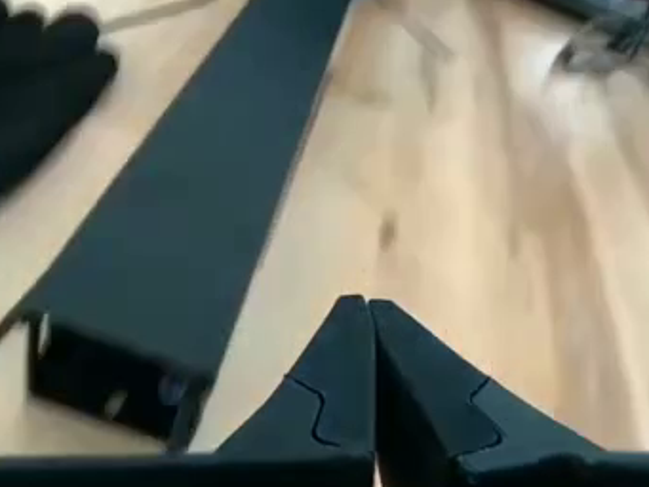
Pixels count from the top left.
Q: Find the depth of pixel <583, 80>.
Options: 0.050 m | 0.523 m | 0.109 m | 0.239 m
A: 0.523 m
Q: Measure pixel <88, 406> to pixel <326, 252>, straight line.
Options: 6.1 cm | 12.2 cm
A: 12.2 cm
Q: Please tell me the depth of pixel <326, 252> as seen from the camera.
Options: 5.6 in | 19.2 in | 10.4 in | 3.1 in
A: 10.4 in
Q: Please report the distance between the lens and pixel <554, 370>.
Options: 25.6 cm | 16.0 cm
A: 25.6 cm
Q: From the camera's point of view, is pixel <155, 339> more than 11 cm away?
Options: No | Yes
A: Yes
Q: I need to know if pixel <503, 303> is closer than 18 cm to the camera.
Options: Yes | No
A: No
